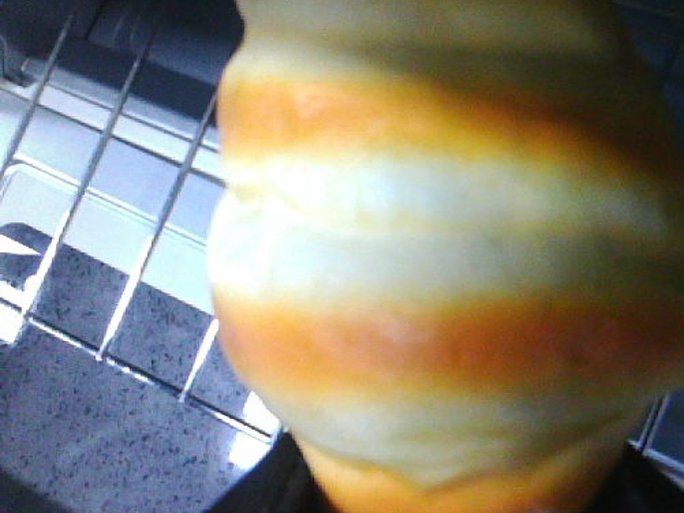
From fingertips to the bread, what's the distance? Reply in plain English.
The fingertips are 6.1cm from the bread.
